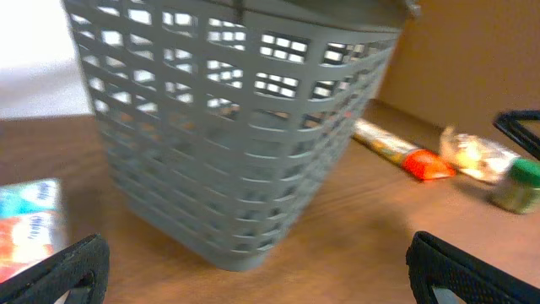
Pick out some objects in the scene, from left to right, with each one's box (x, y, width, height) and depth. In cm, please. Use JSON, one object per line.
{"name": "colorful plastic packet", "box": [0, 179, 64, 104], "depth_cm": 22.3}
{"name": "colorful plastic packet", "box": [354, 119, 102, 62], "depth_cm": 54.7}
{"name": "crumpled plastic bag", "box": [440, 126, 80, 58], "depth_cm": 61.2}
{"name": "green cylindrical container", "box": [491, 159, 49, 55], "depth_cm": 48.8}

